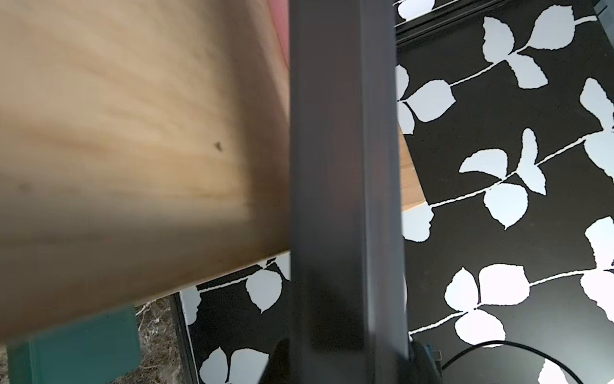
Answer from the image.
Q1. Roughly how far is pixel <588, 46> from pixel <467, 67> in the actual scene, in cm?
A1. They're about 22.8 cm apart.

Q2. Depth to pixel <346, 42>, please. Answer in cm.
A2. It's roughly 7.4 cm from the lens.

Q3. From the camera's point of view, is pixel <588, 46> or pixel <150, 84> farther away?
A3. Pixel <588, 46> sits farther back.

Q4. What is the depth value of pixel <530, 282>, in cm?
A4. The camera is 55.8 cm from pixel <530, 282>.

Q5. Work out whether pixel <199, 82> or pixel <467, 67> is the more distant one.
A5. pixel <467, 67>

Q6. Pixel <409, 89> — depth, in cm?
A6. About 64.8 cm.

